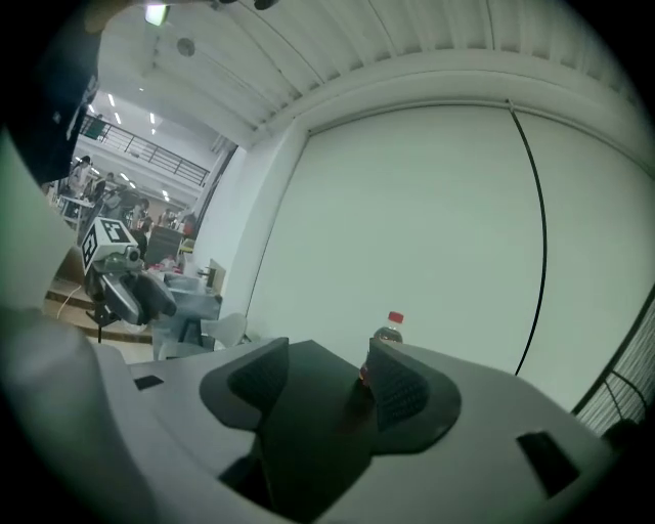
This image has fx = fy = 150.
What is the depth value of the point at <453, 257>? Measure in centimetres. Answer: 52.1 cm
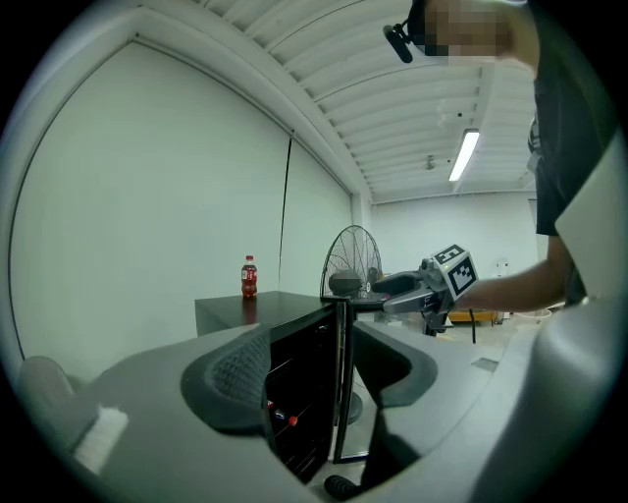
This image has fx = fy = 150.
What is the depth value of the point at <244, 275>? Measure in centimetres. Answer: 52.2 cm
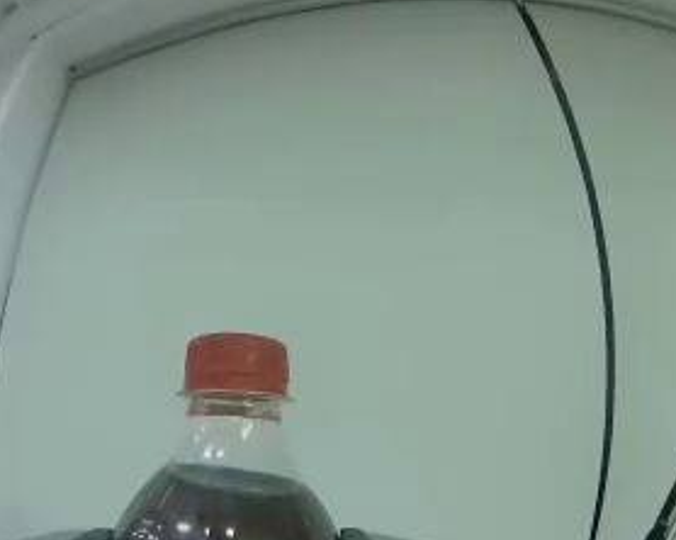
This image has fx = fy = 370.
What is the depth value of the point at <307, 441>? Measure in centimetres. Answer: 69.6 cm
